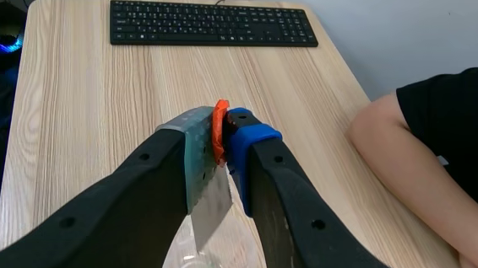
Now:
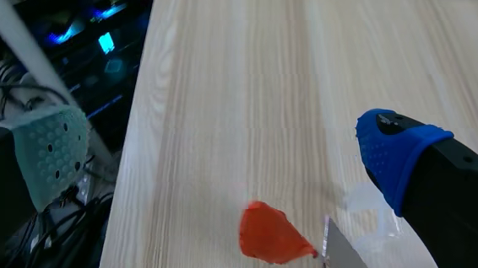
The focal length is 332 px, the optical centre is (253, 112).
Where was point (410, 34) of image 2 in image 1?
[232, 78]
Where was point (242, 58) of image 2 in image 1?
[102, 110]
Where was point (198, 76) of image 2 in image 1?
[64, 129]
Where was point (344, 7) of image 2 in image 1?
[184, 62]
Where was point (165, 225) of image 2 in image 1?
hidden
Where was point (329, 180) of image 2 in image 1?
hidden
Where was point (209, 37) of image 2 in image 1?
[73, 95]
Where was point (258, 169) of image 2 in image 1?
hidden
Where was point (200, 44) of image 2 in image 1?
[65, 102]
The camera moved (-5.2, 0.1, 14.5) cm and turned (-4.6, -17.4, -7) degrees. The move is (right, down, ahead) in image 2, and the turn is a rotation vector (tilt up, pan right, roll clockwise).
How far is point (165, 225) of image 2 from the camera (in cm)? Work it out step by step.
In image 1: hidden, so can't triangulate
Depth ~ 28.3 cm
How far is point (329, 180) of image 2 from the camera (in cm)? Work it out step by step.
In image 1: hidden, so can't triangulate
Depth ~ 31.1 cm
